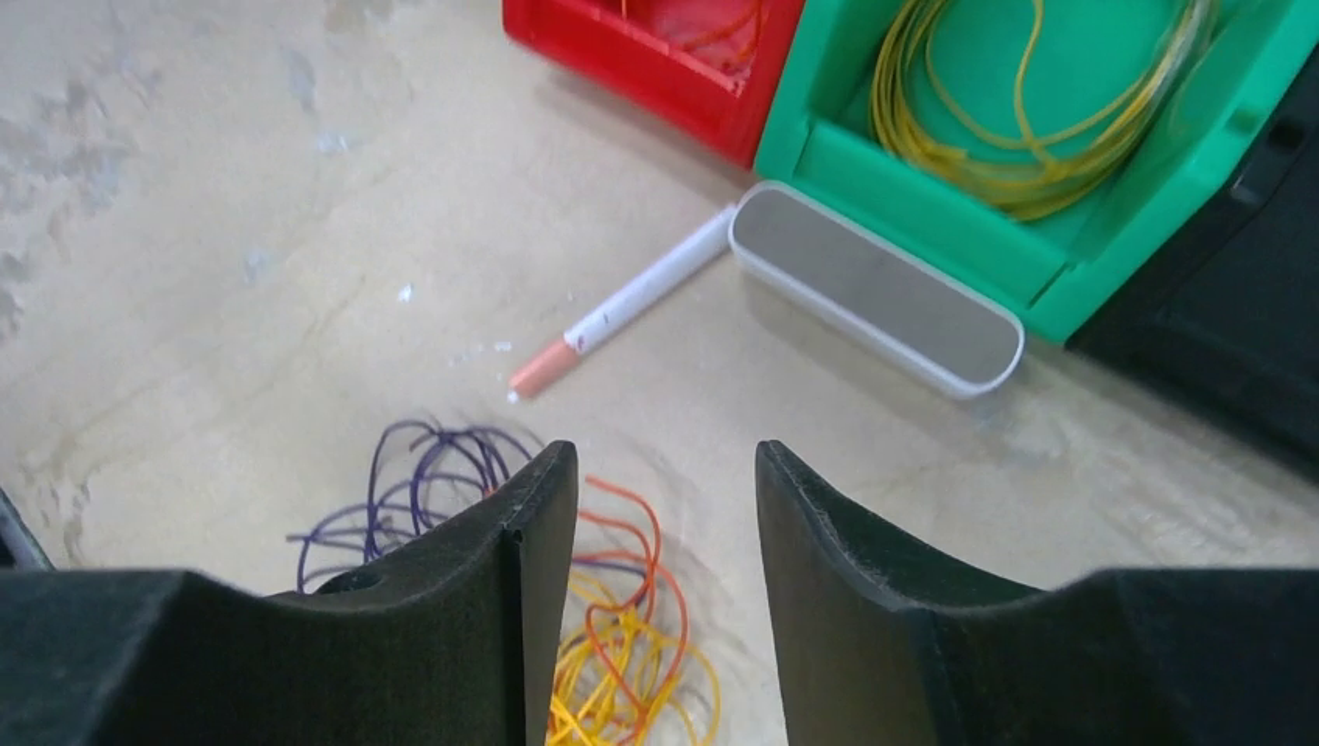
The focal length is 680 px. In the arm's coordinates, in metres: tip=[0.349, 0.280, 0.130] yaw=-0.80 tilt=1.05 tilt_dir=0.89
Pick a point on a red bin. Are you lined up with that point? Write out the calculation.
Red bin: at (706, 70)
Where the gripper would land if lowered straight down: (732, 464)
Offset right in the image ≈ -0.001 m
Offset up in the image ≈ 0.137 m
Image right, in the arm's axes = (cos(yaw), sin(yaw)) = (cos(-0.80), sin(-0.80)) = (0.697, -0.717)
Image up, in the arm's axes = (-sin(yaw), cos(yaw)) = (0.717, 0.697)
Move = offset right · image right + offset up · image up = -0.001 · (0.697, -0.717) + 0.137 · (0.717, 0.697) = (0.098, 0.096) m
New position = tip + move = (0.349, 0.280) + (0.098, 0.096) = (0.447, 0.376) m
Distance to move = √(0.098² + 0.096²) = 0.137 m
Lined up (within 0.02 m)? 0.137 ≥ 0.02, so no
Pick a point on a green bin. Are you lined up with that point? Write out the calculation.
Green bin: at (1046, 264)
Where the gripper would land if lowered straight down: (732, 464)
Offset right in the image ≈ 0.104 m
Offset up in the image ≈ 0.060 m
Image right, in the arm's axes = (cos(yaw), sin(yaw)) = (cos(-0.80), sin(-0.80)) = (0.697, -0.717)
Image up, in the arm's axes = (-sin(yaw), cos(yaw)) = (0.717, 0.697)
Move = offset right · image right + offset up · image up = 0.104 · (0.697, -0.717) + 0.060 · (0.717, 0.697) = (0.116, -0.033) m
New position = tip + move = (0.349, 0.280) + (0.116, -0.033) = (0.465, 0.247) m
Distance to move = √(0.116² + (-0.033)²) = 0.121 m
Lined up (within 0.02 m)? 0.121 ≥ 0.02, so no
